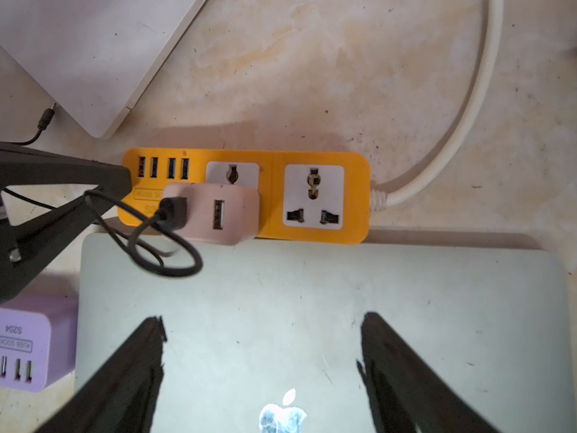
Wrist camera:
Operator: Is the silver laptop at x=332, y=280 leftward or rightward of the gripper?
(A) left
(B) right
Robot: B
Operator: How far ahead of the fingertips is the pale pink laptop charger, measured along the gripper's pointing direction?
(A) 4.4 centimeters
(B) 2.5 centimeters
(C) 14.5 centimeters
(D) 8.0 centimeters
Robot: A
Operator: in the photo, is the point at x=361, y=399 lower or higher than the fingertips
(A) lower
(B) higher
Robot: A
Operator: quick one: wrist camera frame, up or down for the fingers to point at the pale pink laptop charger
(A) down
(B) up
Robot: B
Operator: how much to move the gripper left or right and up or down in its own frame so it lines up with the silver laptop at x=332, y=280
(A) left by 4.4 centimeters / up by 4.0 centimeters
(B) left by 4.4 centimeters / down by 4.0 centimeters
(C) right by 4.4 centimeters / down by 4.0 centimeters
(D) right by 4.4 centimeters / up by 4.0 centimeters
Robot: C
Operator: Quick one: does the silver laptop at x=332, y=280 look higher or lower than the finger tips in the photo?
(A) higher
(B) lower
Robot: A
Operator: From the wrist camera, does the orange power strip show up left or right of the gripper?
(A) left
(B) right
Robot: B
